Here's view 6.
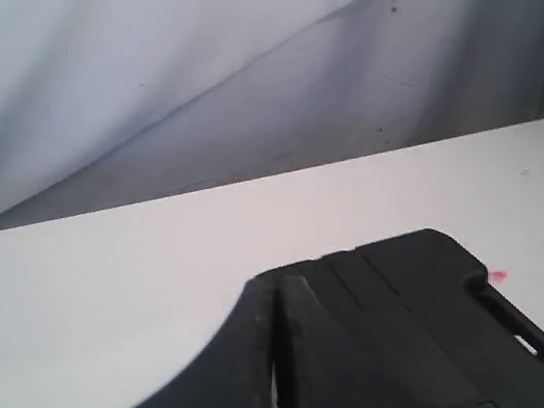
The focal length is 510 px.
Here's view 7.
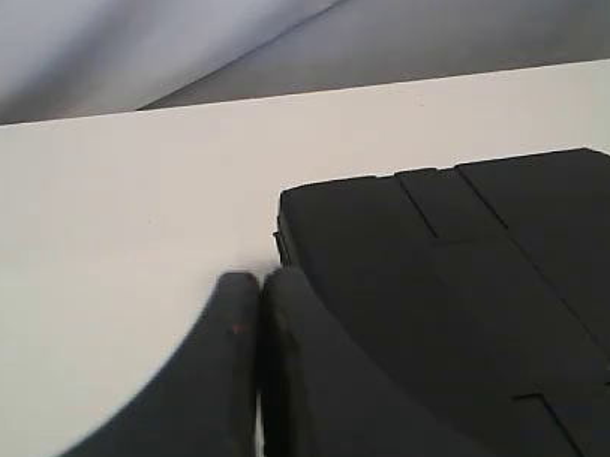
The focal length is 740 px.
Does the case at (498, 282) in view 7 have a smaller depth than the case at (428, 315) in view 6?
yes
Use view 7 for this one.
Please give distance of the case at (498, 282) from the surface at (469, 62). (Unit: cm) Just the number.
72.1
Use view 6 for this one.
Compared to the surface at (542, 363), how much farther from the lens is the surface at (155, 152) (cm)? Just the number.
55.7
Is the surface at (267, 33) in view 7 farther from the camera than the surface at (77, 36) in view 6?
yes
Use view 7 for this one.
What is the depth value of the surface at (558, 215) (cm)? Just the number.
40.4
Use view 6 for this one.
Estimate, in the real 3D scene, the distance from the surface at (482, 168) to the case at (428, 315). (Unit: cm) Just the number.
38.3
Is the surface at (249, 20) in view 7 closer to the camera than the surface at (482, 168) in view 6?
no
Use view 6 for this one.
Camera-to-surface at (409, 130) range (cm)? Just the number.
111.6
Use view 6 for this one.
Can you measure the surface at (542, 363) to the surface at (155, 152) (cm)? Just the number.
72.8
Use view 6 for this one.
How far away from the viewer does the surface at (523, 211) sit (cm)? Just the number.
64.9
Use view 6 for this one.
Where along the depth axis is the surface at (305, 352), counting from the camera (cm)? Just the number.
8.3
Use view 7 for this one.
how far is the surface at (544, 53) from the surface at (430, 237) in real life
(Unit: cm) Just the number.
73.1
